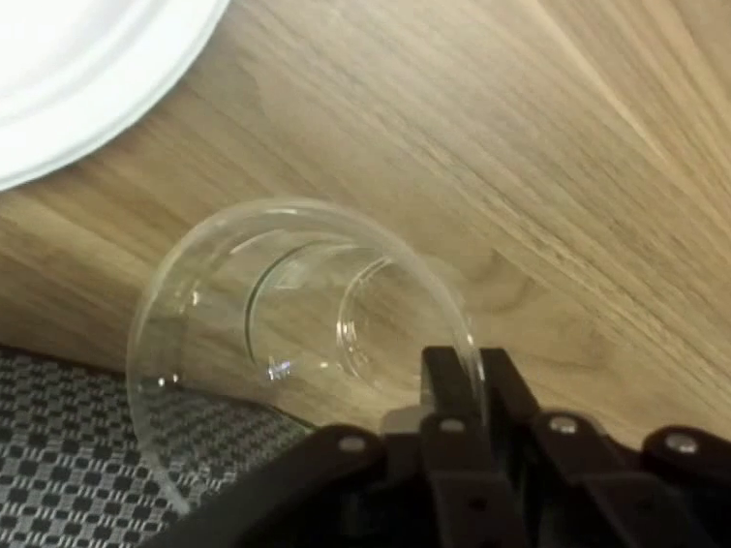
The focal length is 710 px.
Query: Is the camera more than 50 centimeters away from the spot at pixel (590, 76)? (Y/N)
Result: N.
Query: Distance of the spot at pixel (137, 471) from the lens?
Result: The camera's distance to the spot at pixel (137, 471) comes out to 19.8 centimeters.
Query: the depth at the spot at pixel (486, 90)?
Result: From the look of it, the spot at pixel (486, 90) is 27.3 centimeters from the camera.
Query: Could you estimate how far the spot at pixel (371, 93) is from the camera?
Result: The spot at pixel (371, 93) is at a depth of 25.5 centimeters.
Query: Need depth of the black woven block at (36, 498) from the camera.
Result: The image puts the black woven block at (36, 498) at a depth of 18.8 centimeters.
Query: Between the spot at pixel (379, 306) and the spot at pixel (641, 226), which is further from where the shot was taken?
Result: Between the spot at pixel (641, 226) and the spot at pixel (379, 306), the more distant from the lens is the spot at pixel (641, 226).
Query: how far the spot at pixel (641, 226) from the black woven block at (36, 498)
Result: A straight line from the spot at pixel (641, 226) to the black woven block at (36, 498) would be 27.0 centimeters long.
